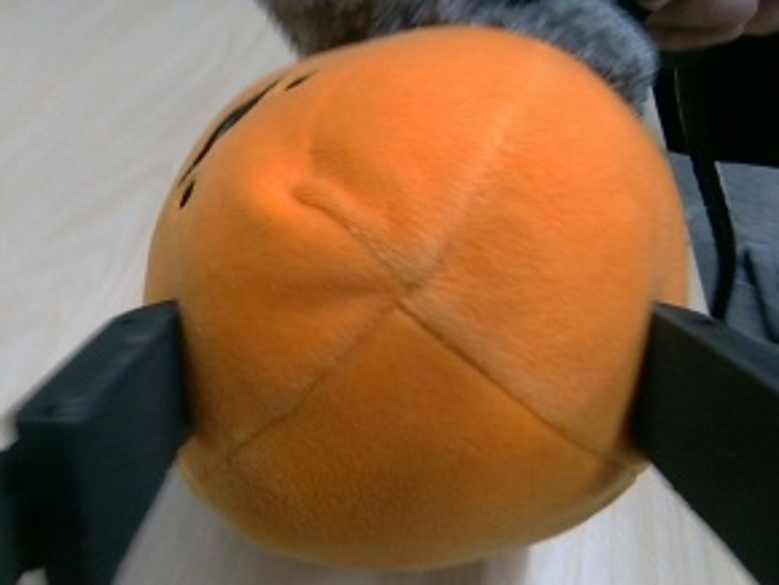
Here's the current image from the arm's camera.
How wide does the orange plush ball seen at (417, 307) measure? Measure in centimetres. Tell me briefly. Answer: Close to 7.8 centimetres.
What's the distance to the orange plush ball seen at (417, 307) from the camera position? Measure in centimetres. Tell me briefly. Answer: Around 8.3 centimetres.
